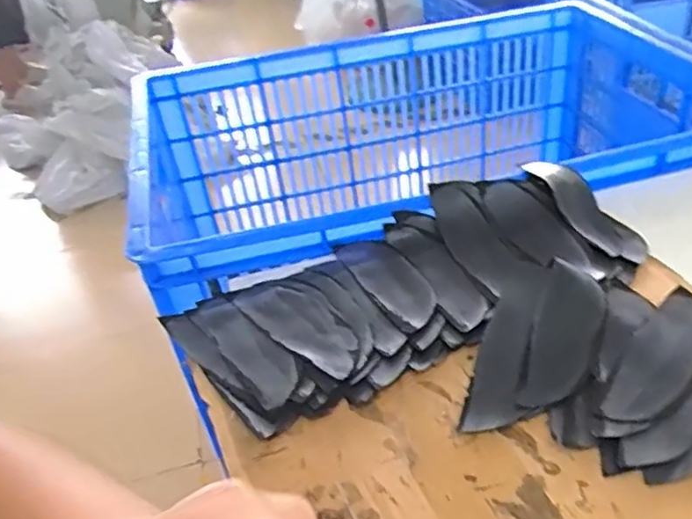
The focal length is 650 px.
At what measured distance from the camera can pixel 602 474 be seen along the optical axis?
1.153 ft

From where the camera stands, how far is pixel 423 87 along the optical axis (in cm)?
102.3

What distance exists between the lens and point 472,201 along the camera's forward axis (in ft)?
1.855

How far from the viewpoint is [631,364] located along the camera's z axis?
1.337 ft

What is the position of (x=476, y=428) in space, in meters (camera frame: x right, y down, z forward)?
(0.080, 0.104, 0.391)

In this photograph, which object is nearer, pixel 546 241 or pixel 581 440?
pixel 581 440

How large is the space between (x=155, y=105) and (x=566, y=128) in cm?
66.1

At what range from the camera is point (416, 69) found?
100.8 cm

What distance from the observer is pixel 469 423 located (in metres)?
0.394

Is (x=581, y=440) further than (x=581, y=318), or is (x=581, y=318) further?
(x=581, y=318)

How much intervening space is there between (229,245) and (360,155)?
0.547 metres

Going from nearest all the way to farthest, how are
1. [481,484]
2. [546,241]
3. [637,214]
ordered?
[481,484] → [546,241] → [637,214]

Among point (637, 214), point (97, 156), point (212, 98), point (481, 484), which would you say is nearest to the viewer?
point (481, 484)

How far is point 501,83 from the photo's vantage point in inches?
41.26

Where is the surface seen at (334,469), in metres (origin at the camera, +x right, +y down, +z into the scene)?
(-0.006, 0.124, 0.380)

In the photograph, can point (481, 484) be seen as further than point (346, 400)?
No

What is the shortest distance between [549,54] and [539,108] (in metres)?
0.091

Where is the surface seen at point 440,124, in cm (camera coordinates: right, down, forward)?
(15.7, -22.1, 107.7)

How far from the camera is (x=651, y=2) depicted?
123.1 centimetres

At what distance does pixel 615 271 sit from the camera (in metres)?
0.486

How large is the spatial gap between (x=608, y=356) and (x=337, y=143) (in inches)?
27.64

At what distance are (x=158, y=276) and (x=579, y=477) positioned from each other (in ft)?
1.231

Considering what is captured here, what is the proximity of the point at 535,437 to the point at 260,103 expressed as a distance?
730 millimetres
